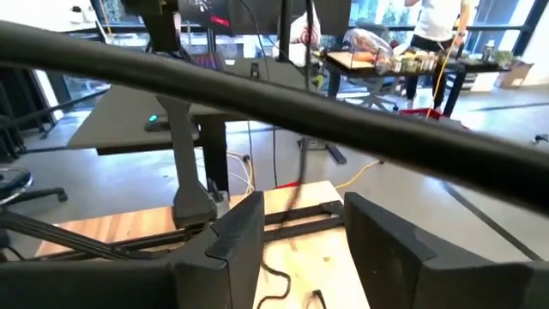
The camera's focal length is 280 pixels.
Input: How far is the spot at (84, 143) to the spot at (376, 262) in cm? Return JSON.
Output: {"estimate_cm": 89.6}
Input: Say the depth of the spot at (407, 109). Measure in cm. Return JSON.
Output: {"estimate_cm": 334.4}
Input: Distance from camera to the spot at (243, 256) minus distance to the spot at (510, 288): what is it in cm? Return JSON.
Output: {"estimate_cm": 3.1}
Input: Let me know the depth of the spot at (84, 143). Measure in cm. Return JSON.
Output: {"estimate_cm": 76.4}
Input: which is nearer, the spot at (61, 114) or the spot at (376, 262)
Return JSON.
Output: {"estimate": "spot at (376, 262)"}
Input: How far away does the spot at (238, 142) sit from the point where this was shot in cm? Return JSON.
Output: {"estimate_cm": 265.1}
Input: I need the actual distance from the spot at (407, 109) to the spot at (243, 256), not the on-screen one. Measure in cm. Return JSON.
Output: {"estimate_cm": 367.1}
